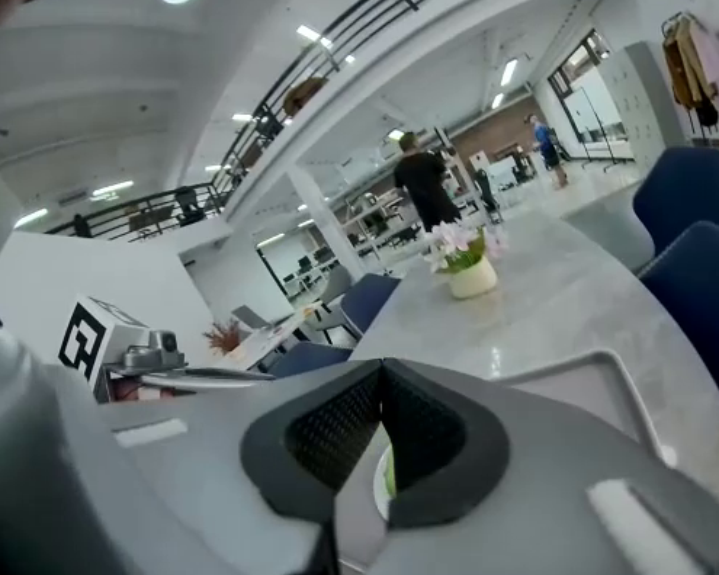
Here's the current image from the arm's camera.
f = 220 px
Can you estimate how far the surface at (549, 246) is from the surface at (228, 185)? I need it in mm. approx. 6078 mm
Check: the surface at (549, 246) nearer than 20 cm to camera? no
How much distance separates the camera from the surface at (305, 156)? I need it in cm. approx. 307.4 cm
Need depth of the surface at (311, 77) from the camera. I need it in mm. approx. 2472 mm
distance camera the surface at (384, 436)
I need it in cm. approx. 32.8 cm
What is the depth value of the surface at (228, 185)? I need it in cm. approx. 464.4 cm
